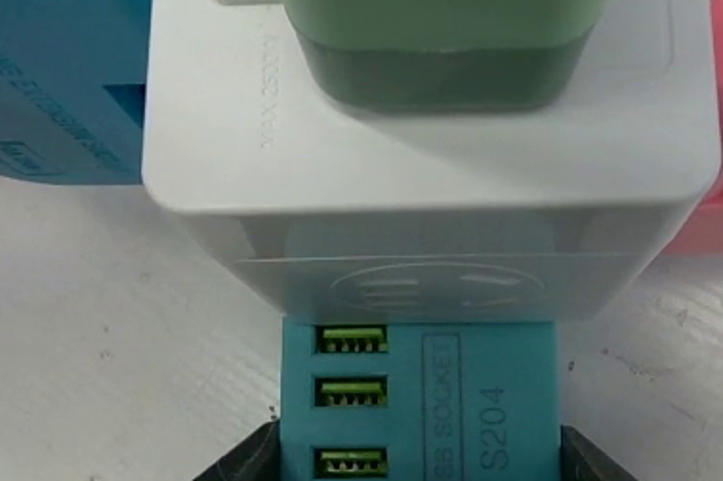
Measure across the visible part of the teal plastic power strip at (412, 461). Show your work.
Physical span ≈ 4.7 cm
Opposite edges: (281, 461), (559, 461)
Span in the image = 559 − 281 = 278 px
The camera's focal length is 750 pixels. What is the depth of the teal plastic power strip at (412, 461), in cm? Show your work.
Distance = focal length × physical span / span in the image = 750 × 4.7 / 278 = 12.7 cm
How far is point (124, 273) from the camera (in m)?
0.21
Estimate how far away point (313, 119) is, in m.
0.07
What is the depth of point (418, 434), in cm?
12.8
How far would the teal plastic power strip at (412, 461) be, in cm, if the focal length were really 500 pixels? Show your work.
Distance = focal length × physical span / span in the image = 500 × 4.7 / 278 = 8.5 cm
